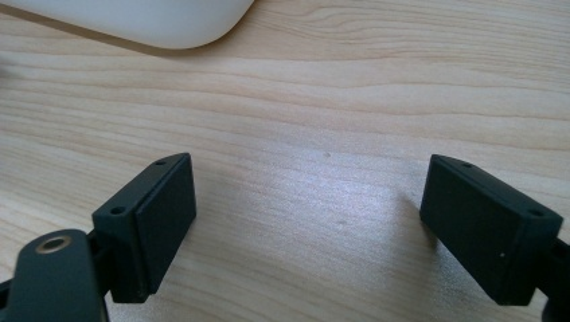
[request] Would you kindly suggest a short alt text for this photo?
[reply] Open black gripper over a wood-grain surface
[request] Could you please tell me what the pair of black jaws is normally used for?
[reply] Gripping and picking up objects
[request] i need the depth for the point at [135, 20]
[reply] About 0.112 m from the camera.
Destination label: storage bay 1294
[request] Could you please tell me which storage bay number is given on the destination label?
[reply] The destination label gives storage bay 1294.
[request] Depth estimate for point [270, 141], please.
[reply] Looks like 0.115 m.
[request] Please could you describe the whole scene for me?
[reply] Two black gripper jaws are held open above a pale wood-grain surface, with nothing between them. Part of a smooth white object with a rounded corner is visible at the top left. Light reflects softly off the middle of the surface.
